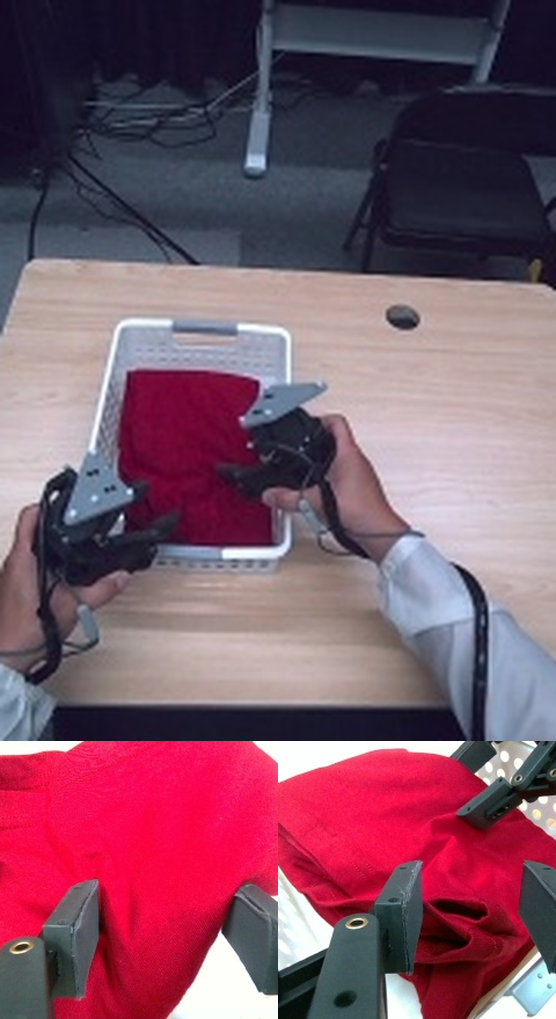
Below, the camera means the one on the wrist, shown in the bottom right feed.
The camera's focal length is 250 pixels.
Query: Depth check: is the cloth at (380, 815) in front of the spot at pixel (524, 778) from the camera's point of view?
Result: No.
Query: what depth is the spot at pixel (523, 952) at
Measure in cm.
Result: 14.6
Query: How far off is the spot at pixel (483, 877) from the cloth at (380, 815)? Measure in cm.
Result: 8.8
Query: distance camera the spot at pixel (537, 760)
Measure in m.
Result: 0.136
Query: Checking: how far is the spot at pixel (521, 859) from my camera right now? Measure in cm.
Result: 18.2
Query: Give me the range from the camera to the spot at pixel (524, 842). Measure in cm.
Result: 18.7
